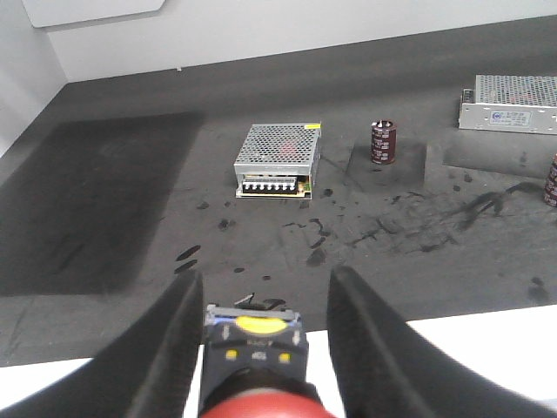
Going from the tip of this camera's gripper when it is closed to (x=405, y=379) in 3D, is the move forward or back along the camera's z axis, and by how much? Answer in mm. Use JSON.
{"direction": "back", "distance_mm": 51}

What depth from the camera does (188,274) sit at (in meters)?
0.112

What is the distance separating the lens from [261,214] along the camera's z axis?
506mm

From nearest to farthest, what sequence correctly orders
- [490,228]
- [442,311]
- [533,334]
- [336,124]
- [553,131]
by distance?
[533,334] → [442,311] → [490,228] → [553,131] → [336,124]

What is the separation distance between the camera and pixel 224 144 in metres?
0.661

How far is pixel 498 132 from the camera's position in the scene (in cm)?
58.1

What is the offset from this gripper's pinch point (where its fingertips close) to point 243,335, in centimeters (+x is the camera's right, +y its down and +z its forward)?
(-0.6, 0.7, -1.1)

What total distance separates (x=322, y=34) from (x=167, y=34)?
0.336m

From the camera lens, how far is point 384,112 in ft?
2.205

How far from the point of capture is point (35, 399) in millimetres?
62

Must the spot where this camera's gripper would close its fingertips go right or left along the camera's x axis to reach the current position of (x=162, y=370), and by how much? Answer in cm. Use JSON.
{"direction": "left", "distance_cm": 1.8}

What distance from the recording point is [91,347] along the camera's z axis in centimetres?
38.7

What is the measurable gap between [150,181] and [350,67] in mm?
463

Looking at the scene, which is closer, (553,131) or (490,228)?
(490,228)

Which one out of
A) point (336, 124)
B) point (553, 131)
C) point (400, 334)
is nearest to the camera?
point (400, 334)

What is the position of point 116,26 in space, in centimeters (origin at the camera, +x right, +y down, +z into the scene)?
(-32.1, -34.7, 91.9)

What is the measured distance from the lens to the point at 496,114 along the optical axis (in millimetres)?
572

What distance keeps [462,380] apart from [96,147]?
2.351 ft

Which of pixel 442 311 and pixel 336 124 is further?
pixel 336 124

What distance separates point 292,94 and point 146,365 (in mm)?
734

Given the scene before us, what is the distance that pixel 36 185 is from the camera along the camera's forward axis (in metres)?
0.634

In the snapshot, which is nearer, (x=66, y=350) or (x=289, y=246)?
(x=66, y=350)

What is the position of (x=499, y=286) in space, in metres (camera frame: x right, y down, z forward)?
(0.204, 0.085, 0.382)

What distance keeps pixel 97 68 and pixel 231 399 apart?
1011 mm

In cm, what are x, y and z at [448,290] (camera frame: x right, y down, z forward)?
(16.1, 8.9, 38.5)

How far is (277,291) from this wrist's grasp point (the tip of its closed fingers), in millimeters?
297

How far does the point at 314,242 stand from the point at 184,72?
2.037 ft
